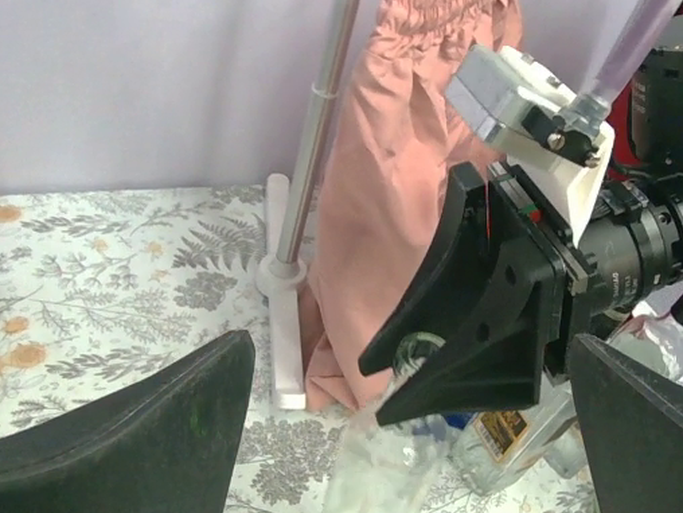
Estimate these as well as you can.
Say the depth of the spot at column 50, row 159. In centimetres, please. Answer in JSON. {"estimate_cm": 71.3}
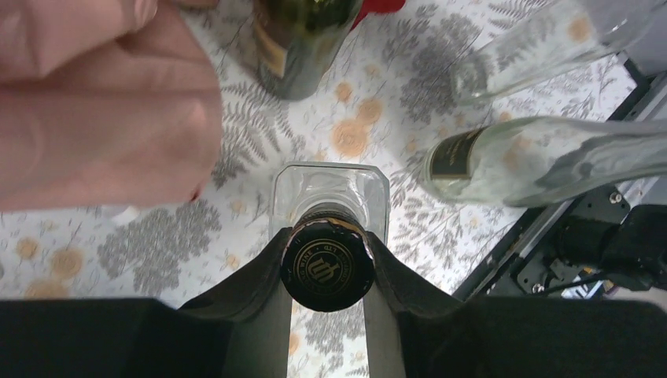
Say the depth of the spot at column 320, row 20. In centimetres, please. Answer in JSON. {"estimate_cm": 21.0}
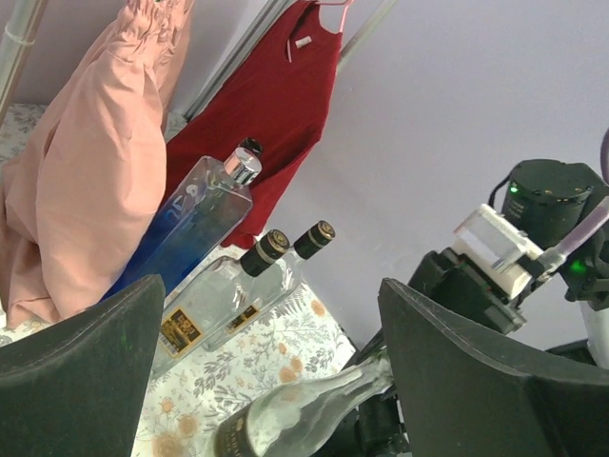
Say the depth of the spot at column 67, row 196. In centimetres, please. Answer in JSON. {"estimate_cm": 36.7}
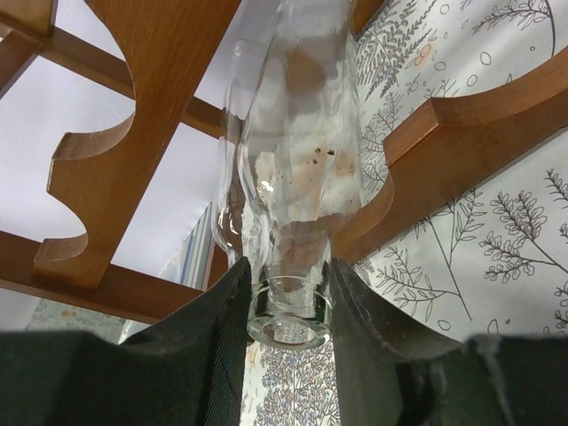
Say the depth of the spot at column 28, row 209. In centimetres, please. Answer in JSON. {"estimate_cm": 61.8}
